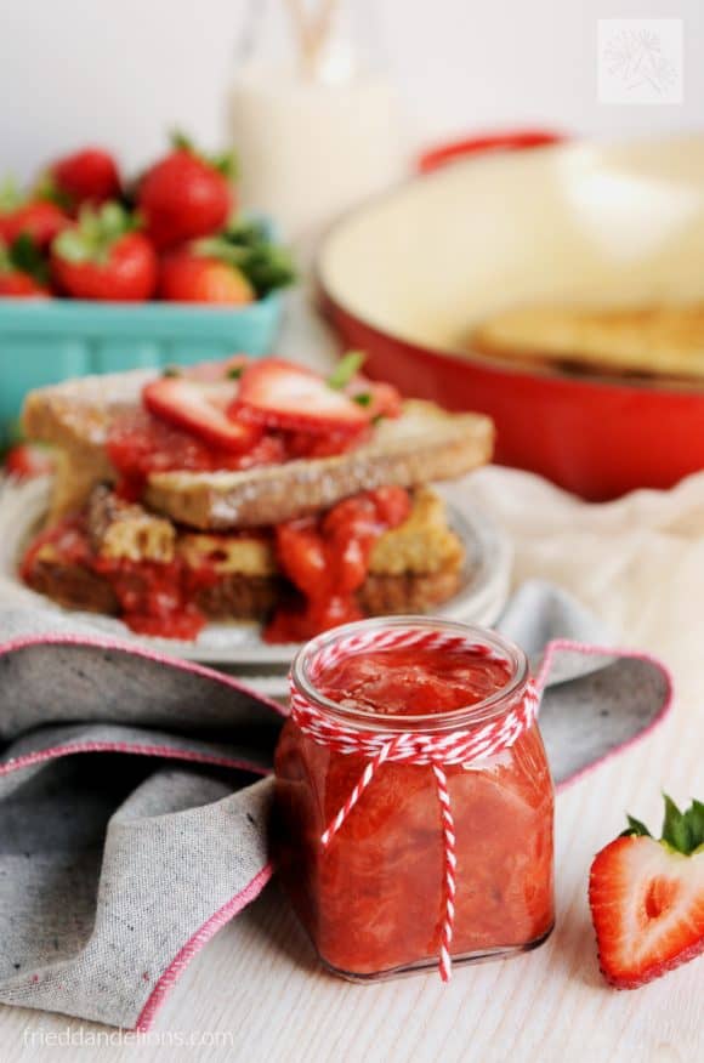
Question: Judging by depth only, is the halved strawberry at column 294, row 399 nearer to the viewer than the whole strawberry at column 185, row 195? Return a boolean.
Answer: true

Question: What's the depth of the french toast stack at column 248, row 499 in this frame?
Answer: 22.8 inches

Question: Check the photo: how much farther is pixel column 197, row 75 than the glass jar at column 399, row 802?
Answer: 22.3 inches

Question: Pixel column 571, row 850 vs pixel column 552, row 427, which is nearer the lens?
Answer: pixel column 571, row 850

